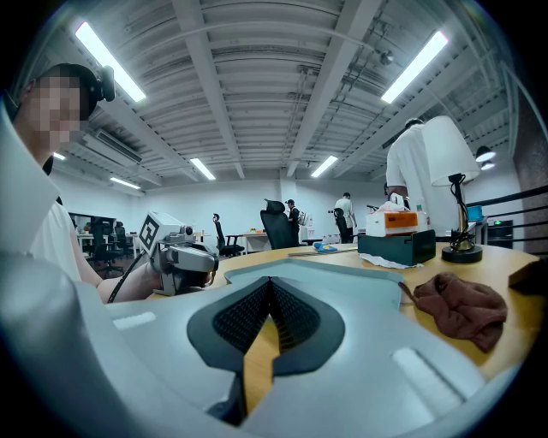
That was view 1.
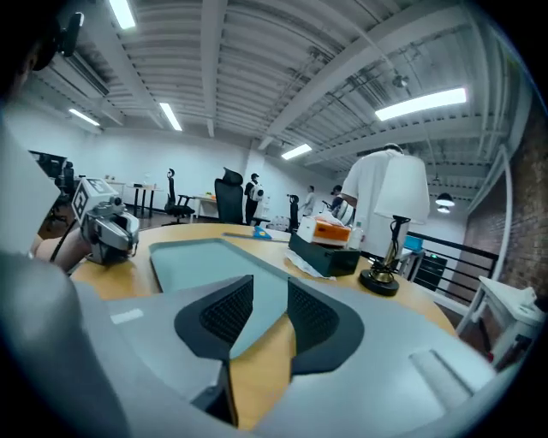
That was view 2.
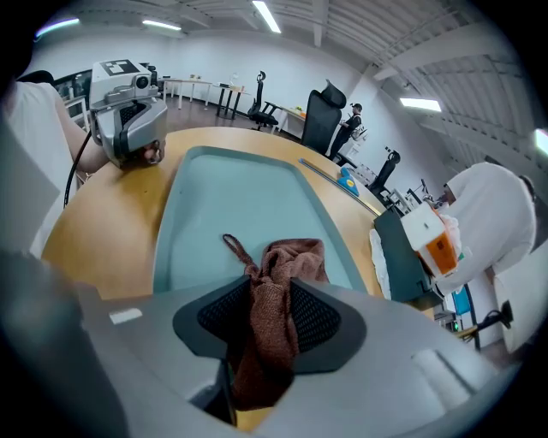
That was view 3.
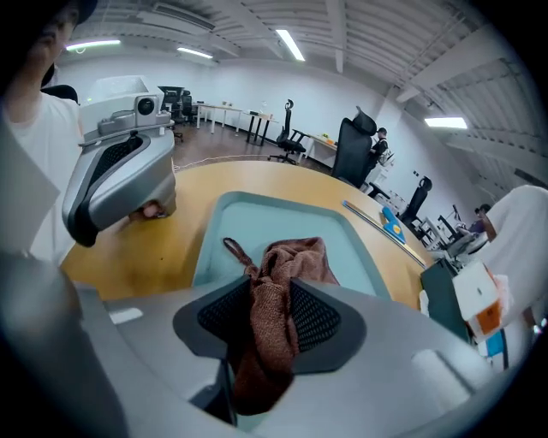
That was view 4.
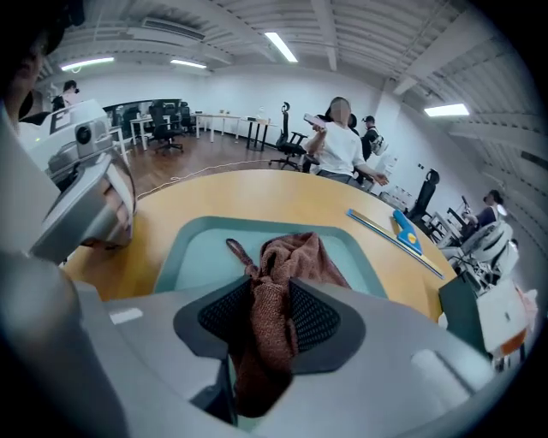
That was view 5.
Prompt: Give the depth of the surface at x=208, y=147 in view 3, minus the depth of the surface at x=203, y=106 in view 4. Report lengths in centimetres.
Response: -272cm.

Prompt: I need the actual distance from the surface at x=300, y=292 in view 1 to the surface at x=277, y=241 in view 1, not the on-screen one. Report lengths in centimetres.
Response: 128cm.

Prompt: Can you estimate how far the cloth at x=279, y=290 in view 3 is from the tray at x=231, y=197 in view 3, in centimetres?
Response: 14cm.

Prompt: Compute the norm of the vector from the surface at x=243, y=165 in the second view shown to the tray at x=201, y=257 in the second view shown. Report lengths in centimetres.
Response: 421cm.

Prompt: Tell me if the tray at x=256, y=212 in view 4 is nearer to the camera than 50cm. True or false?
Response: True.

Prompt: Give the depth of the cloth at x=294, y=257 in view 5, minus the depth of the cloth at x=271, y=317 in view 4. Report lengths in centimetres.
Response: 4cm.

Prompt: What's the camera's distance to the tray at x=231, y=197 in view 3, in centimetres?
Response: 18cm.

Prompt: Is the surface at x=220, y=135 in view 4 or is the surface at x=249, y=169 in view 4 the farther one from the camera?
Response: The surface at x=220, y=135 in view 4.

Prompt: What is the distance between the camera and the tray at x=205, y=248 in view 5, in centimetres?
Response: 14cm.

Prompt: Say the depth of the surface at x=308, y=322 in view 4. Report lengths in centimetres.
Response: 7cm.

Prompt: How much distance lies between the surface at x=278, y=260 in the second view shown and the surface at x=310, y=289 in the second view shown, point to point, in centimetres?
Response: 34cm.

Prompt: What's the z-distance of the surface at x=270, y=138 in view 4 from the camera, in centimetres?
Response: 366cm.

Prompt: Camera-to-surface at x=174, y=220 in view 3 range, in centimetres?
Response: 13cm.

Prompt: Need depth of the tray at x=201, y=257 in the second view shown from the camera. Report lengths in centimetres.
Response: 31cm.

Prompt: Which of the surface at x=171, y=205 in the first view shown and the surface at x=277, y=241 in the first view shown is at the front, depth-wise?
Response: The surface at x=277, y=241 in the first view shown.

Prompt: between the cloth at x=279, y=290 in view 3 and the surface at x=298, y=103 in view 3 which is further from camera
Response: The surface at x=298, y=103 in view 3.

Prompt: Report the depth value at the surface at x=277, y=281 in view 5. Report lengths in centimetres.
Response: 10cm.

